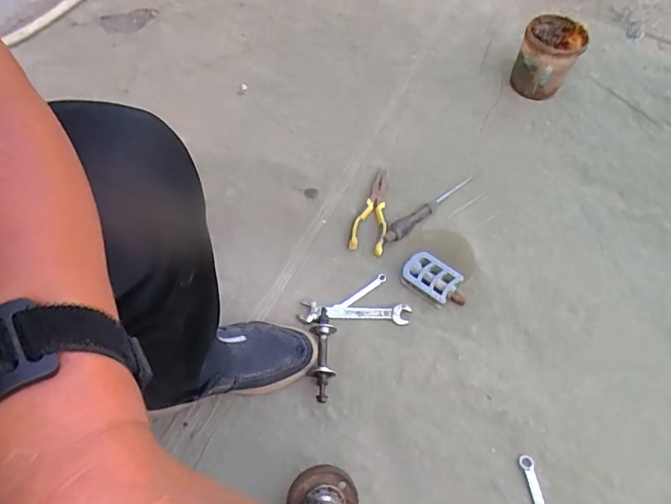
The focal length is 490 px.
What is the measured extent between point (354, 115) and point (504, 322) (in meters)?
0.543

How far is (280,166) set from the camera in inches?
37.10

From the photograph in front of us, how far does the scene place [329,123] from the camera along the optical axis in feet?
3.500

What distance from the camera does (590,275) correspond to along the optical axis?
0.815 meters

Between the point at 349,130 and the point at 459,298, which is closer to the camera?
the point at 459,298

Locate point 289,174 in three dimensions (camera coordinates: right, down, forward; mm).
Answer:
(-87, -147, 933)

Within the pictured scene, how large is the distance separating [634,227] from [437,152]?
1.219 feet

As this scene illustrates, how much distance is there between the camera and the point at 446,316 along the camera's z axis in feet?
2.552

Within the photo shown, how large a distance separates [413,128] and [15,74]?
81.3 centimetres

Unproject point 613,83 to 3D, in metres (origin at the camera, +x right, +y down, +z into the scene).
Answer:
(0.542, -0.329, 0.959)

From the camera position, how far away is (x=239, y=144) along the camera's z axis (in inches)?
39.52

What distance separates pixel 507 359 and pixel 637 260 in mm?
303

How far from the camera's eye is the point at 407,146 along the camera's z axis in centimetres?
97.9

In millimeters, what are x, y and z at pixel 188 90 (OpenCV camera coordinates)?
(-335, -368, 1122)

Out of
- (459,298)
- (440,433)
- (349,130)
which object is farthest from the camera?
(349,130)

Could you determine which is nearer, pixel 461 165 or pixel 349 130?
pixel 461 165

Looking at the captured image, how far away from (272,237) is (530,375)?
47.6cm

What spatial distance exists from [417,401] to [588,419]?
243 mm

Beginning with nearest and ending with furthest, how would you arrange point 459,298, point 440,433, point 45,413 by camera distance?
1. point 45,413
2. point 440,433
3. point 459,298

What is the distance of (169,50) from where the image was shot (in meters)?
1.165

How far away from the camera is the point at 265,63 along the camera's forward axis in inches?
43.64

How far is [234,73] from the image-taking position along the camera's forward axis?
1.071 m

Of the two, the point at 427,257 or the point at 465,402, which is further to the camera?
the point at 427,257
